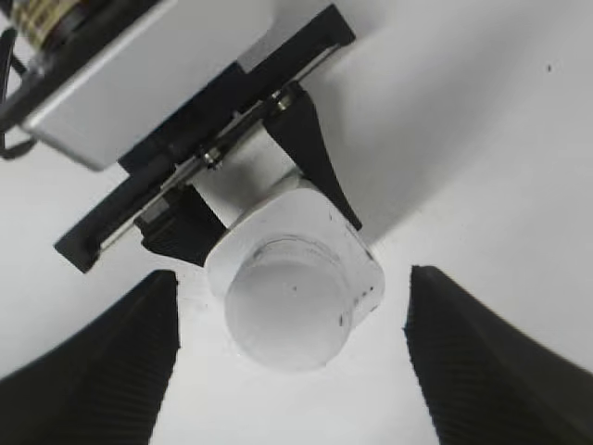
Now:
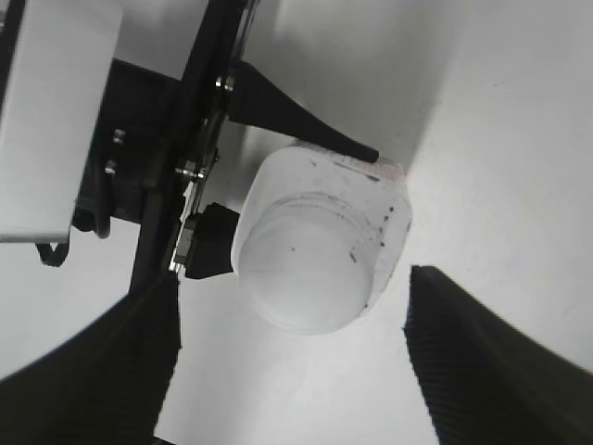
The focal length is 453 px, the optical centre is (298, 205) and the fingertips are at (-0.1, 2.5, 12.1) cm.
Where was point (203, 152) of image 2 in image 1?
[229, 146]
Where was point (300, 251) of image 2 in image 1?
[299, 292]
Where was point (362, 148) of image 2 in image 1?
[353, 217]
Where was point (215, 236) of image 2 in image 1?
[193, 222]
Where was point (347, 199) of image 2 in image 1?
[344, 263]
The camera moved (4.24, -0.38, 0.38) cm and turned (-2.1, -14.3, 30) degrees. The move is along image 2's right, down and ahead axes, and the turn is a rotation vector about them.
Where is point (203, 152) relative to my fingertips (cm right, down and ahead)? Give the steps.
In image 1: (229, 146)
Lens distortion: small
Corrected for the turn = (229, 146) rotated by (2.1, 14.3, -30) degrees = (313, 144)
Disparity in x = 313 - 203 = 110 px
Pixels from centre = 313 - 298 = 15 px
Depth = (focal length · move right - pixels from centre · move ahead) / disparity = (453 · 4.24 - 15 · 0.38) / 110 = (1920.72 - 5.7) / 110 = 1915.02 / 110 = 17.4 cm
Right of the camera = (x - centre x) · depth / focal length = (203 - 298) · 17.4 / 453 = -3.6 cm
Down from the camera = (y - centre y) · depth / focal length = (152 - 205) · 17.4 / 453 = -2.0 cm
From the fingertips = (right, down, depth) - fingertips = (-3.6, -2.0, 17.4) - (-0.1, 2.5, 12.1) = (-3.5, -4.5, 5.3) cm
If I closed now, would that point be between the fingertips? no
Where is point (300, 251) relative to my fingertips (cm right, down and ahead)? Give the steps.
In image 1: (299, 292)
Lens distortion: small
Corrected for the turn = (299, 292) rotated by (2.1, 14.3, -30) degrees = (450, 237)
Disparity in x = 450 - 300 = 150 px
Pixels from centre = 450 - 298 = 152 px
Depth = (focal length · move right - pixels from centre · move ahead) / disparity = (453 · 4.24 - 152 · 0.38) / 150 = (1920.72 - 57.76) / 150 = 1862.96 / 150 = 12.4 cm
Right of the camera = (x - centre x) · depth / focal length = (300 - 298) · 12.4 / 453 = 0.1 cm
Down from the camera = (y - centre y) · depth / focal length = (251 - 205) · 12.4 / 453 = 1.3 cm
From the fingertips = (right, down, depth) - fingertips = (0.1, 1.3, 12.4) - (-0.1, 2.5, 12.1) = (0.2, -1.2, 0.3) cm
If I closed now, would that point be between the fingertips? maybe
